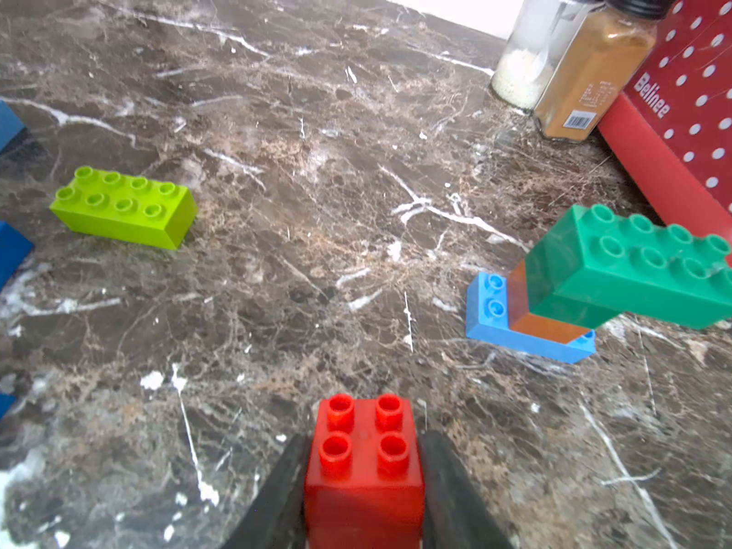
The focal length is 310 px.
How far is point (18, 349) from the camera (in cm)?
15.0
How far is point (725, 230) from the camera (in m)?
0.197
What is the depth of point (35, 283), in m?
0.167
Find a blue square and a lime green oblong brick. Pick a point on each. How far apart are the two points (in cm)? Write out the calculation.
Blue square: at (488, 328), depth ≈ 16.7 cm
Lime green oblong brick: at (110, 204), depth ≈ 17.4 cm
Gap across the image ≈ 22.1 cm
Depth gap = 17.4 - 16.7 = 0.7 cm
Straight-line distance = sqrt(gap across the image^2 + depth gap^2) = sqrt(22.1^2 + 0.7^2) = 22.1 cm
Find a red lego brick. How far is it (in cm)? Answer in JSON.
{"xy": [363, 487], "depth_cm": 7.9}
